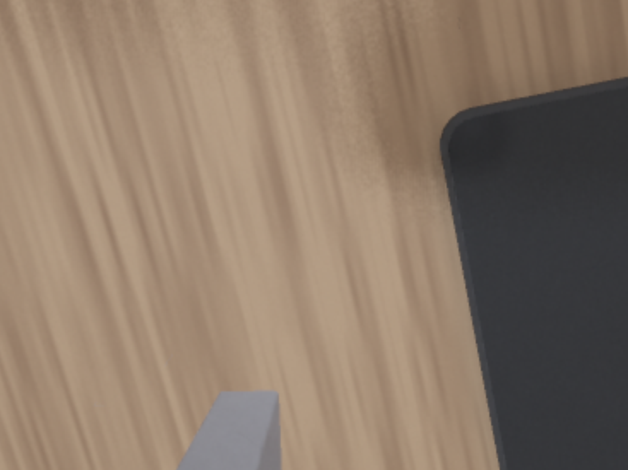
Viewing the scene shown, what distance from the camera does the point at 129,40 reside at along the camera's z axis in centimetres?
21.4

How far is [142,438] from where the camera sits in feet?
0.823

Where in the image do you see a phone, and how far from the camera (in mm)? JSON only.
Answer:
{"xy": [591, 299], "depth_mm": 215}

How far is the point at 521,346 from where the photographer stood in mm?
221

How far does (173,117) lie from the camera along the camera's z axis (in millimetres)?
219

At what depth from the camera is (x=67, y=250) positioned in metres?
0.234

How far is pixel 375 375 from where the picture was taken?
237mm

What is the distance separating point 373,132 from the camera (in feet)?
0.705

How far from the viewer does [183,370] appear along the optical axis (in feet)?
0.796
